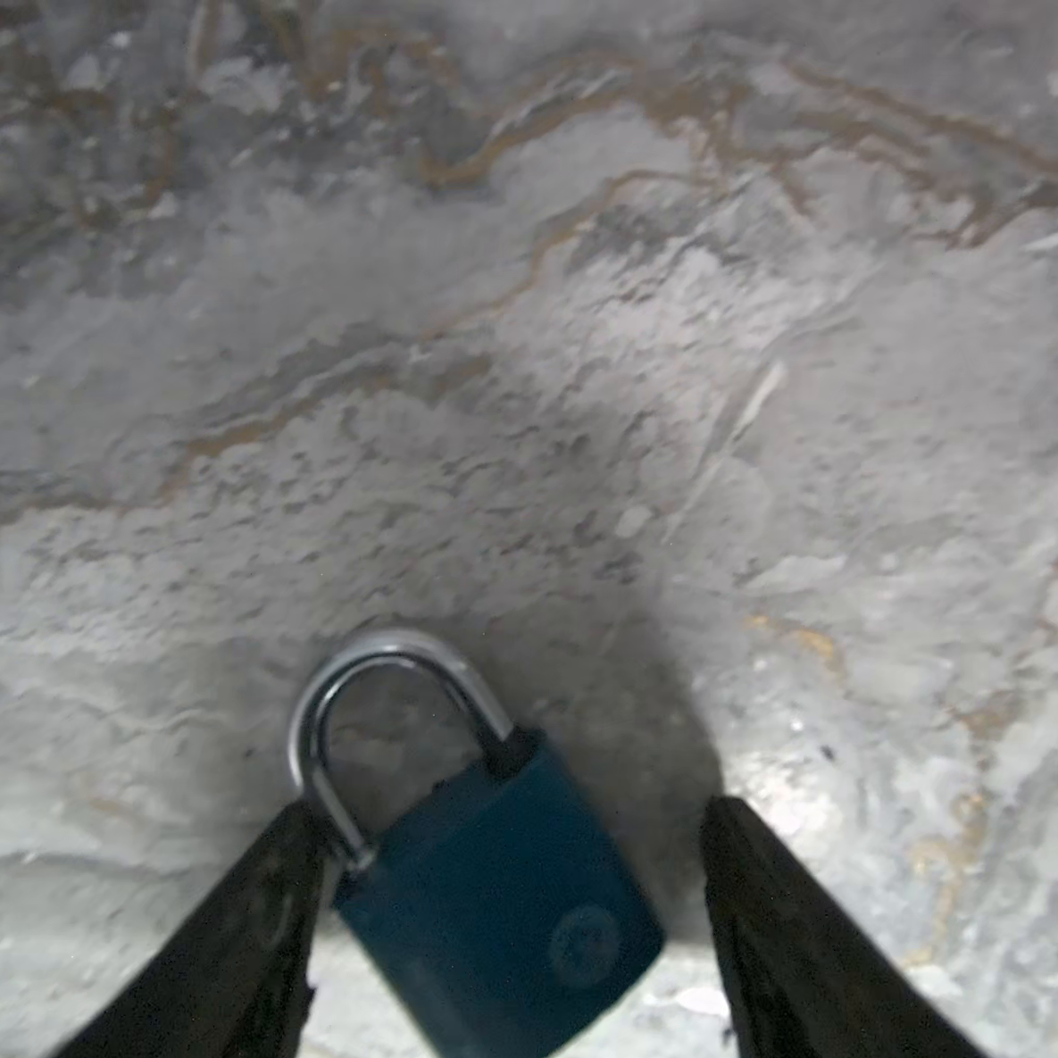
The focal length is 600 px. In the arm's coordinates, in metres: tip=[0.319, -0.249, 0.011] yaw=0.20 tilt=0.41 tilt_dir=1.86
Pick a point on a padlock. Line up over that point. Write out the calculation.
Padlock: pixel (499, 917)
Spot straight below the gripper: (512, 848)
Gap right in the image ≈ -0.001 m
Gap up in the image ≈ -0.002 m
Image right, in the arm's axes = (cos(yaw), sin(yaw)) = (cos(0.20), sin(0.20)) = (0.980, 0.199)
Image up, in the arm's axes = (-sin(yaw), cos(yaw)) = (-0.199, 0.980)
Move = gap right * image right + gap up * image up = -0.001 * (0.980, 0.199) + (-0.002) * (-0.199, 0.980) = (-0.001, -0.002) m
New position = tip + move = (0.319, -0.249) + (-0.001, -0.002) = (0.318, -0.251) m
Length of the move = sqrt((-0.001)^2 + (-0.002)^2) = 0.002 m
Already lined up (within 0.02 m)? 0.002 < 0.02, so yes
